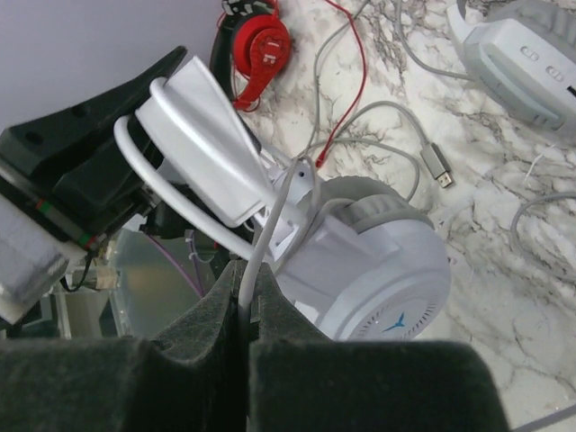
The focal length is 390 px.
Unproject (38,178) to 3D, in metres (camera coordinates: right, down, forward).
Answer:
(-0.116, -0.017, 0.174)

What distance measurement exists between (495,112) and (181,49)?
11.54 inches

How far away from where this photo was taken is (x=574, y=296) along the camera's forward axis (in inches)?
12.63

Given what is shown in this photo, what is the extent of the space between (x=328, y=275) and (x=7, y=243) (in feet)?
0.47

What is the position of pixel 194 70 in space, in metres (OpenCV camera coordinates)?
(-0.050, -0.077, 0.205)

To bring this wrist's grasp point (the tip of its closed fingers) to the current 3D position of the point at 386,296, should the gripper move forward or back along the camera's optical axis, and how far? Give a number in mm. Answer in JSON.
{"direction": "forward", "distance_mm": 62}

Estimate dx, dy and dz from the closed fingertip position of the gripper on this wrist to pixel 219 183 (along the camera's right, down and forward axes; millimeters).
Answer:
(-20, -36, 41)

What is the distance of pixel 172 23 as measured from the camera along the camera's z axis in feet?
2.29

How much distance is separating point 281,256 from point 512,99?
0.23m

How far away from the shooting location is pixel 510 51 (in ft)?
0.90

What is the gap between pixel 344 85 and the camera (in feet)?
1.67

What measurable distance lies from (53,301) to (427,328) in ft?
7.84

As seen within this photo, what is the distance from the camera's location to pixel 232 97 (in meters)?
0.69

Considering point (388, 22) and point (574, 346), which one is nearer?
point (574, 346)

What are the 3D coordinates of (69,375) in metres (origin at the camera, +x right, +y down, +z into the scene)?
(-0.018, 0.013, 0.031)

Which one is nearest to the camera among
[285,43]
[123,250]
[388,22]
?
[388,22]

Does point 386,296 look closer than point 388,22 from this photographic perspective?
Yes

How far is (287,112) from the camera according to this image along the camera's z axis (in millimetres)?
585

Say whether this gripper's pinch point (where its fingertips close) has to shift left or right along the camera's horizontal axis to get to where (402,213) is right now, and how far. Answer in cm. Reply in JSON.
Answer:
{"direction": "right", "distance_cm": 7.8}

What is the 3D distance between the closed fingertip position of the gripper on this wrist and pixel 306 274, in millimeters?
59

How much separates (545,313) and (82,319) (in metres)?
2.87

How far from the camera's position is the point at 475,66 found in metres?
0.31

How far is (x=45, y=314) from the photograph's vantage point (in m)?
2.15

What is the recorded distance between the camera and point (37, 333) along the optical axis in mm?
2090

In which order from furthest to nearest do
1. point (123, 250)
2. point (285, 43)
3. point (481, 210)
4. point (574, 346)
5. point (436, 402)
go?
1. point (123, 250)
2. point (285, 43)
3. point (481, 210)
4. point (574, 346)
5. point (436, 402)

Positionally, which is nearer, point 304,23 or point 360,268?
point 360,268

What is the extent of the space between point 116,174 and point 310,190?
0.10 meters
